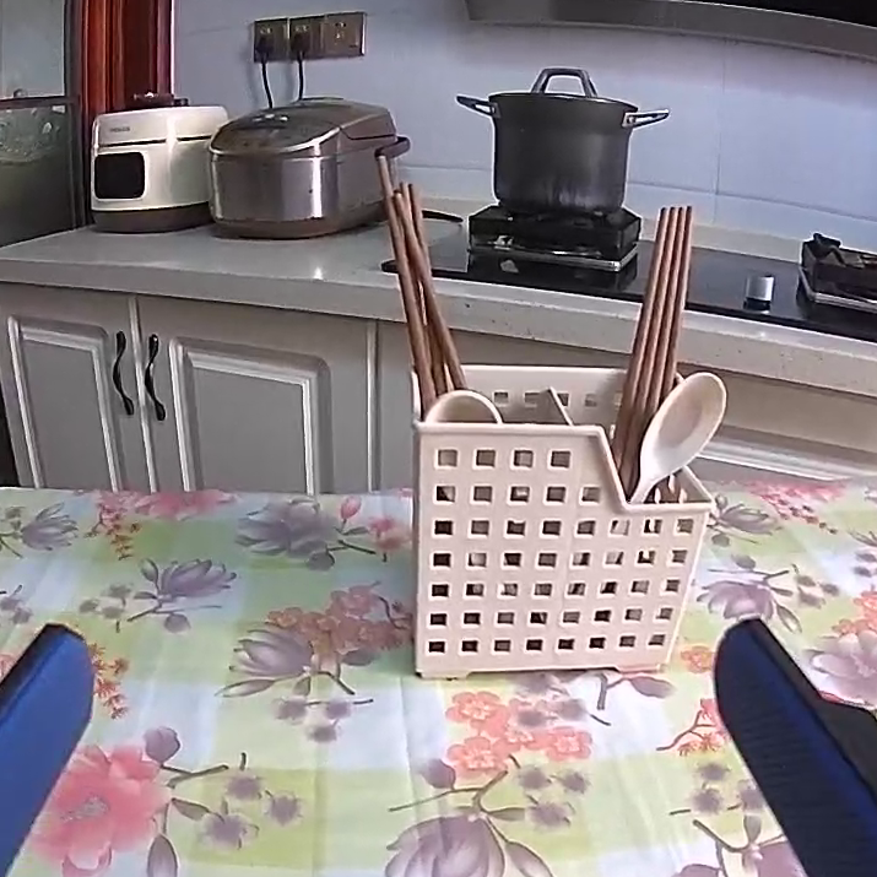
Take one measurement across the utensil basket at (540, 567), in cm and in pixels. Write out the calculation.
True span ≈ 15.9 cm
Edges: (563, 667), (564, 368)
Span in the image = √((564 - 563)² + (667 - 368)²) = 299 px
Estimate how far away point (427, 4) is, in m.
1.257
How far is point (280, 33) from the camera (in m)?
1.387
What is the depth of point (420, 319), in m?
0.389
